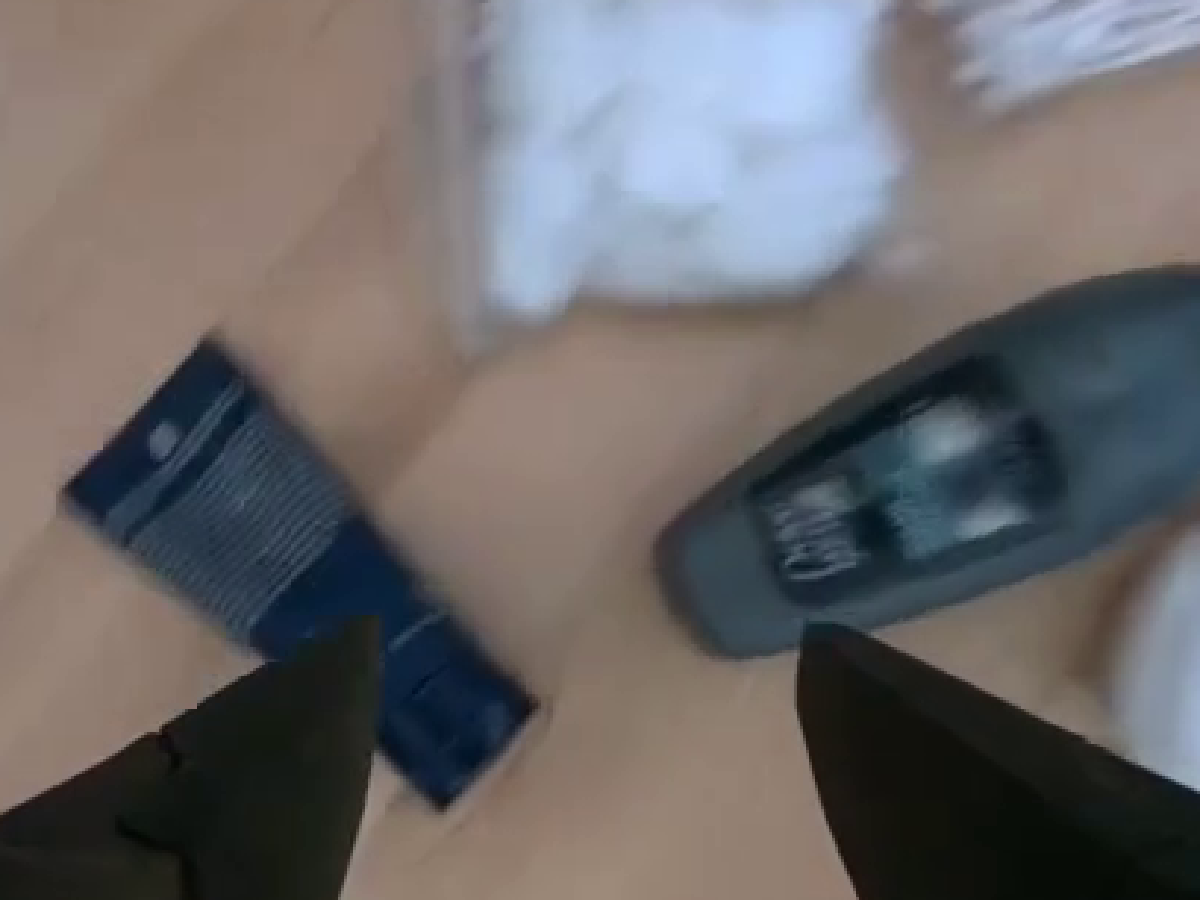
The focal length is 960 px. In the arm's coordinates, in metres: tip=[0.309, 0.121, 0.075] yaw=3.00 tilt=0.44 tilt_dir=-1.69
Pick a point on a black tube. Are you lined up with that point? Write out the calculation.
Black tube: pixel (292, 572)
Where the gripper would land: (574, 617)
Offset right in the picture ≈ -0.053 m
Offset up in the picture ≈ 0.010 m
Picture right, in the arm's axes = (cos(yaw), sin(yaw)) = (cos(3.00), sin(3.00)) = (-0.990, 0.141)
Picture up, in the arm's axes = (-sin(yaw), cos(yaw)) = (-0.141, -0.990)
Move = offset right × picture right + offset up × picture up = -0.053 × (-0.990, 0.141) + 0.010 × (-0.141, -0.990) = (0.051, -0.017) m
Goal = tip + move = (0.309, 0.121) + (0.051, -0.017) = (0.360, 0.104) m
Length of the move = √(0.051² + (-0.017)²) = 0.054 m
Lined up (within 0.02 m)? 0.054 ≥ 0.02, so no
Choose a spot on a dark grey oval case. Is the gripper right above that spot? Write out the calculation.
Dark grey oval case: pixel (969, 472)
Where the gripper would land: (574, 617)
Offset right in the picture ≈ 0.066 m
Offset up in the picture ≈ 0.027 m
Picture right, in the arm's axes = (cos(yaw), sin(yaw)) = (cos(3.00), sin(3.00)) = (-0.990, 0.141)
Picture up, in the arm's axes = (-sin(yaw), cos(yaw)) = (-0.141, -0.990)
Move = offset right × picture right + offset up × picture up = 0.066 × (-0.990, 0.141) + 0.027 × (-0.141, -0.990) = (-0.069, -0.017) m
Goal = tip + move = (0.309, 0.121) + (-0.069, -0.017) = (0.240, 0.104) m
Length of the move = √((-0.069)² + (-0.017)²) = 0.071 m
Lined up (within 0.02 m)? 0.071 ≥ 0.02, so no
